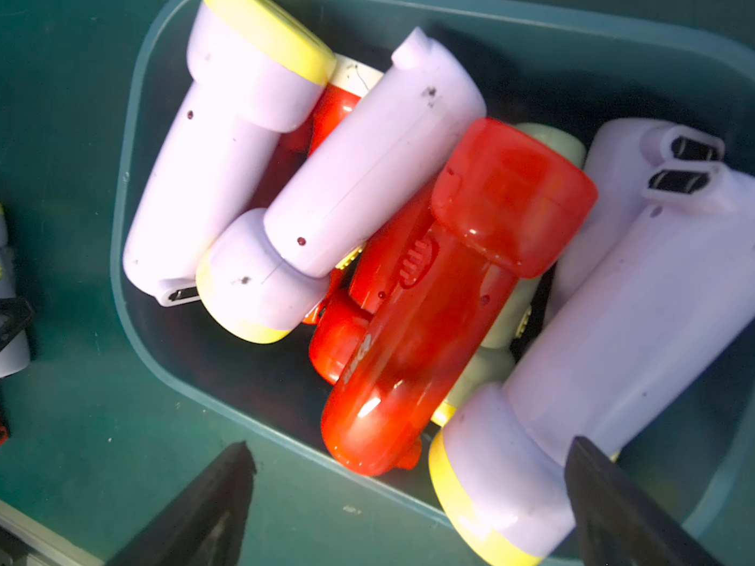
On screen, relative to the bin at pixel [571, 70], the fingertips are lower.
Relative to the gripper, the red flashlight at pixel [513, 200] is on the right.
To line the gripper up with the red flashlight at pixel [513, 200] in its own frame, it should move 0.03 m right and 0.06 m up.
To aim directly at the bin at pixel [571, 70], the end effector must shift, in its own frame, up.
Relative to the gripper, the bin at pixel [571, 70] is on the right.
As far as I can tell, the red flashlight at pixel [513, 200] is 0.10 m from the camera.
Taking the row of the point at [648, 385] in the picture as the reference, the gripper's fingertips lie below it.
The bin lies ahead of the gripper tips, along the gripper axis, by 0.08 m.
